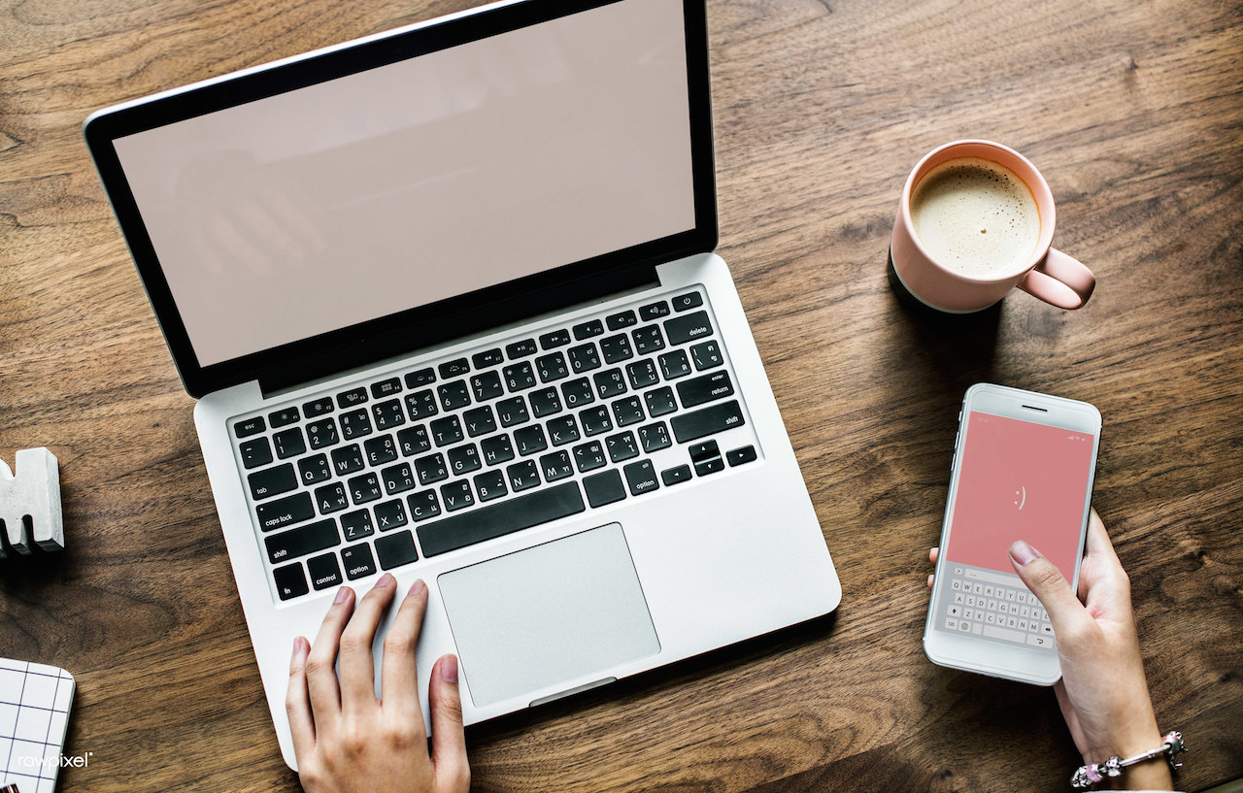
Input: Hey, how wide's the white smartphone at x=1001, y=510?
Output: about 7cm
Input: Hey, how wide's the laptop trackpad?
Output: about 10cm
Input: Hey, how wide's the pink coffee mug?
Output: about 9cm
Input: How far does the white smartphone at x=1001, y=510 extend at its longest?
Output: about 15cm
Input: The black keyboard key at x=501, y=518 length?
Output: about 9cm
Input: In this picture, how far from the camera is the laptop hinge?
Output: about 66cm
